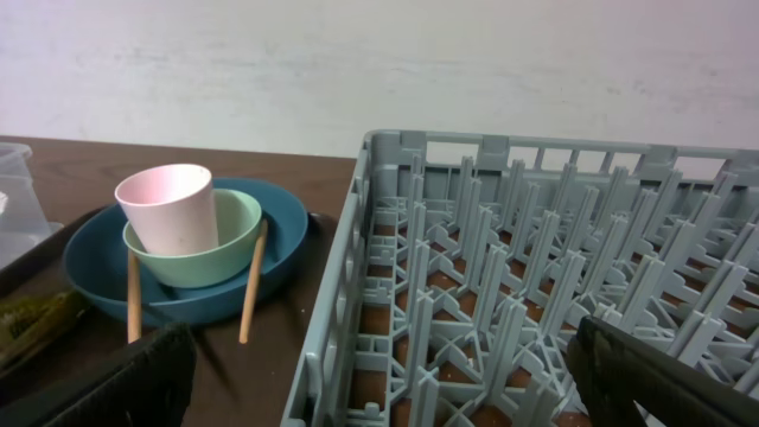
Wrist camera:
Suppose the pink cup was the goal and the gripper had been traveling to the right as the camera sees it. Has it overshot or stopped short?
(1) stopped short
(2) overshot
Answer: 2
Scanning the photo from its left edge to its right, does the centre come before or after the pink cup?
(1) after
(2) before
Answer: 1
